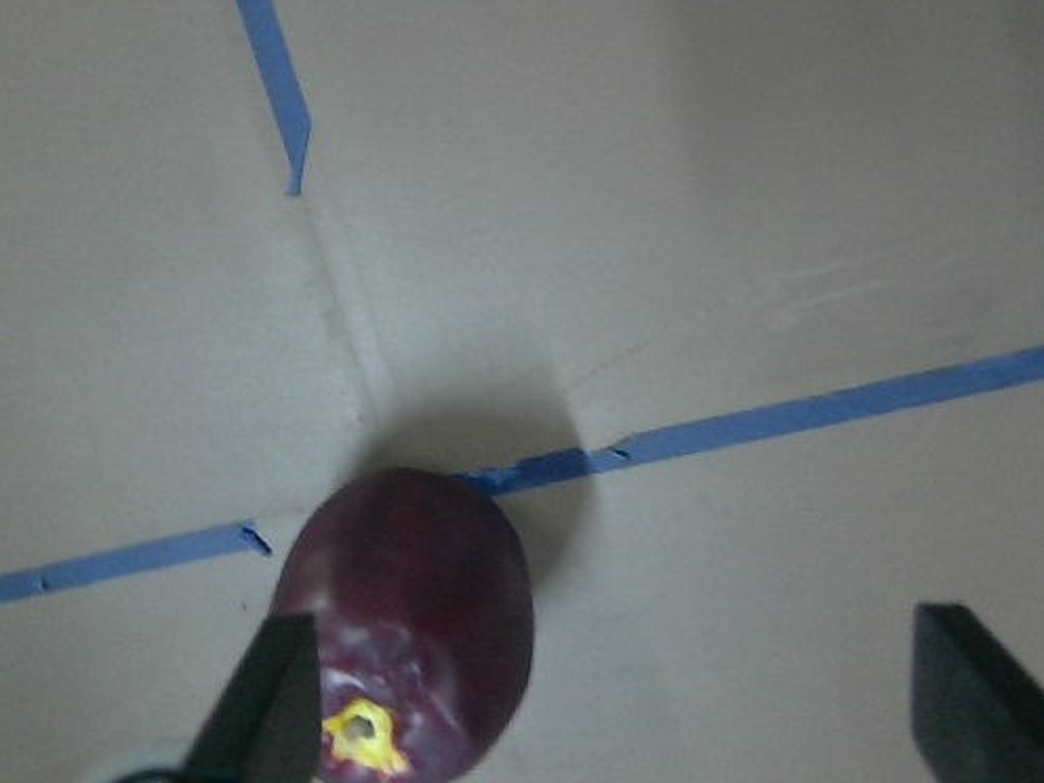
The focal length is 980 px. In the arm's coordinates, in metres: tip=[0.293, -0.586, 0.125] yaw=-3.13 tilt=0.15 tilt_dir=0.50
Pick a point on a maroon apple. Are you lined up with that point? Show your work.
Maroon apple: at (409, 567)
Spot straight below the gripper: (636, 395)
Offset right in the image: about -0.056 m
Offset up in the image: about -0.030 m
Image right, in the arm's axes = (cos(yaw), sin(yaw)) = (cos(-3.13), sin(-3.13)) = (-1.000, -0.012)
Image up, in the arm's axes = (-sin(yaw), cos(yaw)) = (0.012, -1.000)
Move = offset right * image right + offset up * image up = -0.056 * (-1.000, -0.012) + (-0.030) * (0.012, -1.000) = (0.056, 0.031) m
New position = tip + move = (0.293, -0.586) + (0.056, 0.031) = (0.349, -0.555) m
Length of the move = sqrt(0.056^2 + 0.031^2) = 0.064 m
Lined up (within 0.02 m)? 0.064 >= 0.02, so no
